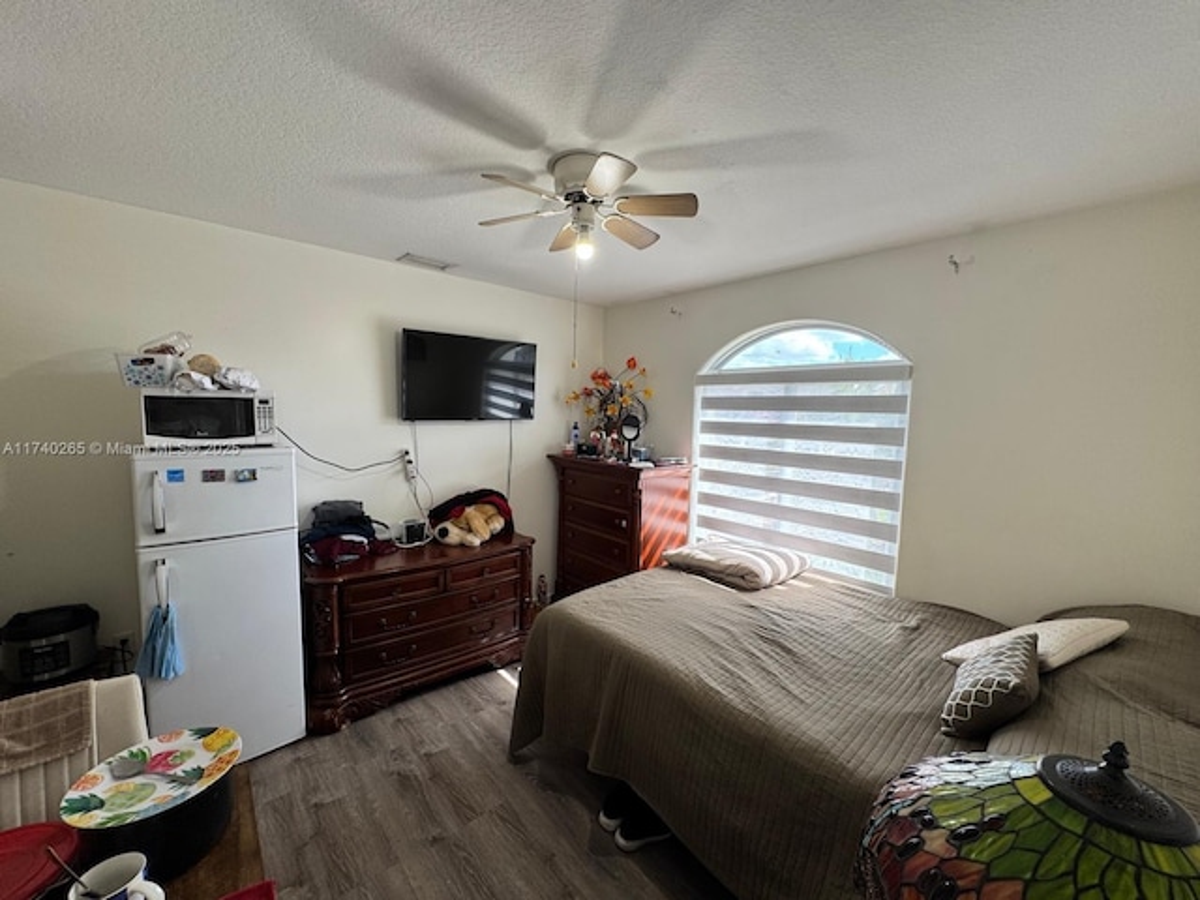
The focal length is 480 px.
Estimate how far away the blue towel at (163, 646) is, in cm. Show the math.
Edges: (156, 605), (167, 680)
Real size ≈ 29.8 cm
Size in pixels = √((167 − 156)² + (680 − 605)²) = 76 px
Distance = focal length × real size / size in pixels = 480 × 29.8 / 76 = 188.2 cm
